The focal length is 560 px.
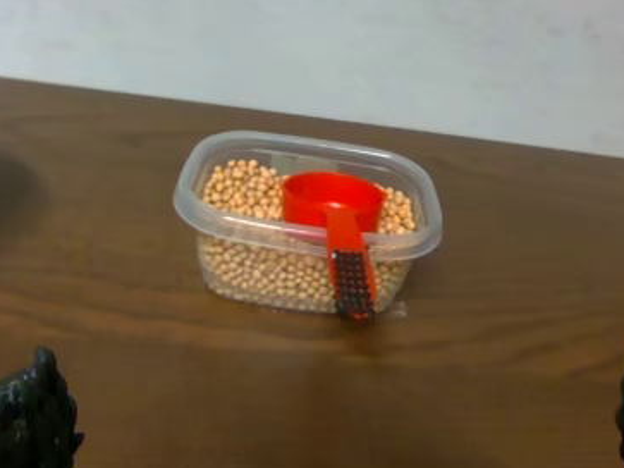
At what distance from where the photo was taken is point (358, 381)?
0.313 metres

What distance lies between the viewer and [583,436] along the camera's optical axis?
0.981 feet

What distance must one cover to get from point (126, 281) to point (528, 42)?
47.6 centimetres

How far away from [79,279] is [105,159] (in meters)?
0.159

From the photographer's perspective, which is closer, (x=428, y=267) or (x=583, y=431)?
(x=583, y=431)

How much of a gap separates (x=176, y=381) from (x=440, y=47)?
44.2 centimetres

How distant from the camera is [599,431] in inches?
11.95

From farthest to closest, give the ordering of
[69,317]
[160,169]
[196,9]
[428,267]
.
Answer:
1. [196,9]
2. [160,169]
3. [428,267]
4. [69,317]

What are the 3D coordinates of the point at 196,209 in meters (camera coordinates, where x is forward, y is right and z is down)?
(0.306, -0.062, -0.014)

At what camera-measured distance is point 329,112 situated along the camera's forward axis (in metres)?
0.611

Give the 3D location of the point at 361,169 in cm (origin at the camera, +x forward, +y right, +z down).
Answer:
(39.1, 3.5, -4.6)

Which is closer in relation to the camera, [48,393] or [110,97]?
[48,393]

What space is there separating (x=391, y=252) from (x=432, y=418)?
0.091m

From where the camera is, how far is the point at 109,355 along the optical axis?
12.11 inches

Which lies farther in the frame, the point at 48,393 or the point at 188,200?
the point at 188,200

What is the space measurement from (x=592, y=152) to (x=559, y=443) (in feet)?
1.530

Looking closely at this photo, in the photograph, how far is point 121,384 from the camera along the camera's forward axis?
0.293m

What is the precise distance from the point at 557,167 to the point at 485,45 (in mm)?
154

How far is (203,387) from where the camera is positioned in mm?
298

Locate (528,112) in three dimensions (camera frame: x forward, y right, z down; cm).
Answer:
(62.3, 24.9, -13.9)

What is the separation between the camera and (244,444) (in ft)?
0.896

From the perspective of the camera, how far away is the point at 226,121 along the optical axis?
568 millimetres

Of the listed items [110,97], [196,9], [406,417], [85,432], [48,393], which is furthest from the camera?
[110,97]
